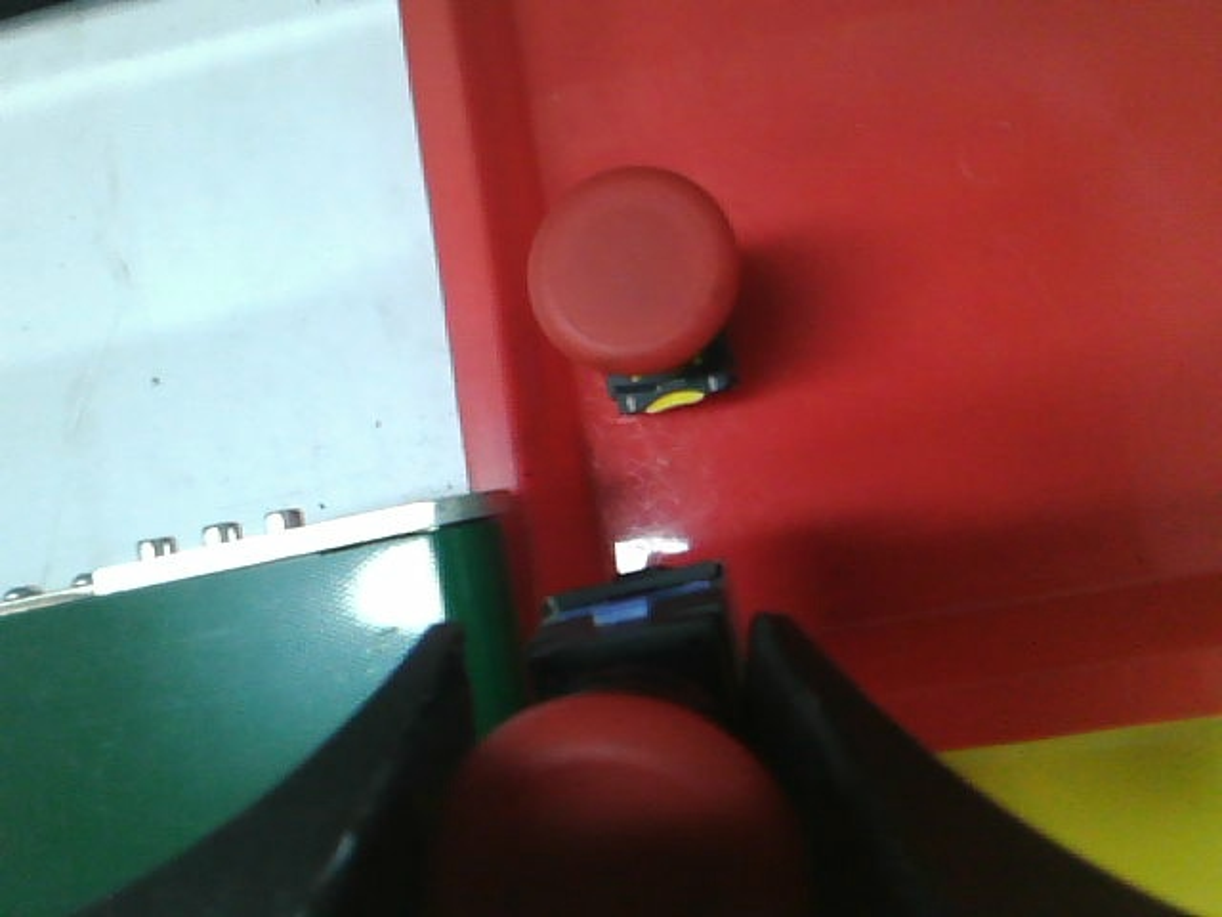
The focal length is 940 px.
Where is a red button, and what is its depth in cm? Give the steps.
Pixel: (634, 256)
Edge pixels: (529, 271), (739, 271)
Apparent span = 739 - 529 = 210 px
Physical span ~ 3.9 cm
Distance from the camera = focal length * physical span / apparent span = 940 * 3.9 / 210 = 17.5 cm
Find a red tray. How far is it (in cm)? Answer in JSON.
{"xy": [957, 469], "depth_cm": 23.2}
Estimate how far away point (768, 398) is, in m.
0.24
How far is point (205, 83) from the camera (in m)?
0.28
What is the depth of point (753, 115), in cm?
25.0
